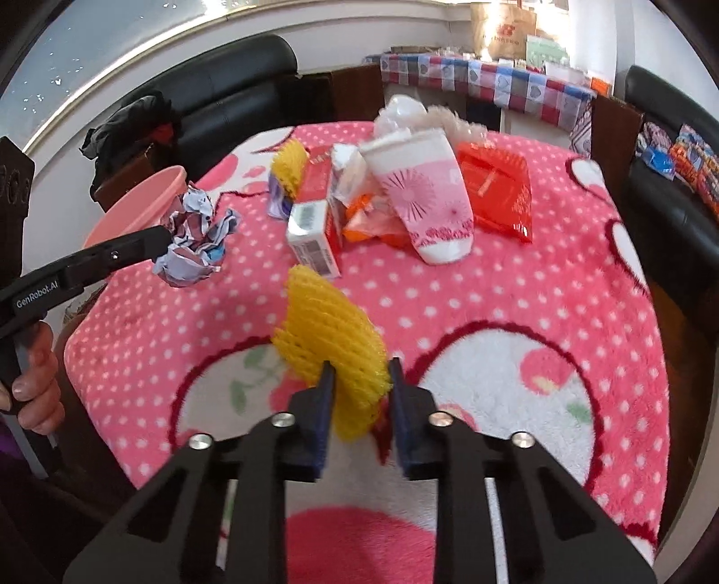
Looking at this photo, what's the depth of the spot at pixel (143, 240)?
0.123 metres
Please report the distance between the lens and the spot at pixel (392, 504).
0.097 metres
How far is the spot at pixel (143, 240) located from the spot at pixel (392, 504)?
0.190 metres
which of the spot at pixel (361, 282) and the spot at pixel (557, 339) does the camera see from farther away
the spot at pixel (361, 282)
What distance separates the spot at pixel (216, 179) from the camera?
0.320 metres
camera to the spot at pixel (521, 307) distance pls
0.149 metres
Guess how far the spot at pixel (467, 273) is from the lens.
0.172 metres
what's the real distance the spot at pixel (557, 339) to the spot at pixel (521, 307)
0.032 metres
